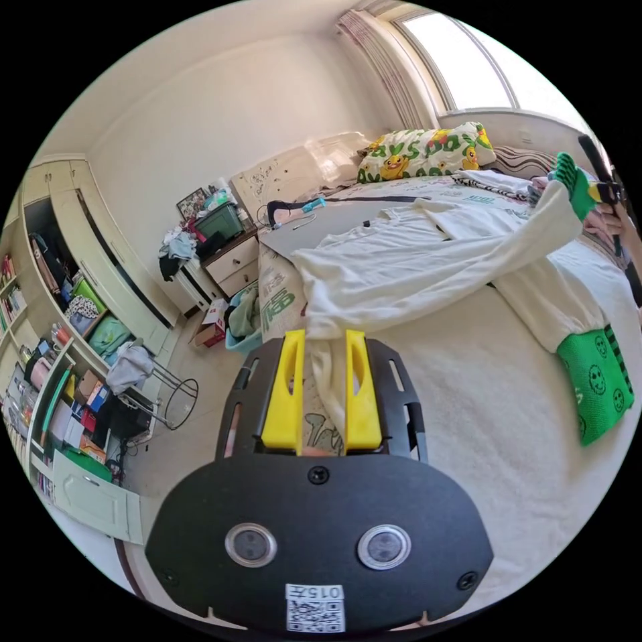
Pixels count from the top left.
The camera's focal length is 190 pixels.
Q: Tell me the distance between the camera and point (458, 421).
A: 0.1 metres
Q: What is the distance between the camera and point (211, 357)?
A: 1.4 metres
Q: Can you measure point (458, 421) to point (189, 301)?
A: 2.9 metres
Q: How far does point (229, 259) lie from the point of view of this shot?
A: 1.6 metres
Q: What's the z-distance of point (477, 404) from the camera?
A: 0.1 metres
Q: How far away does point (317, 158) sit from the point where this was shot?
A: 1.7 metres
Q: which of point (330, 450) and point (189, 301) does the camera see from farther away
A: Point (189, 301)
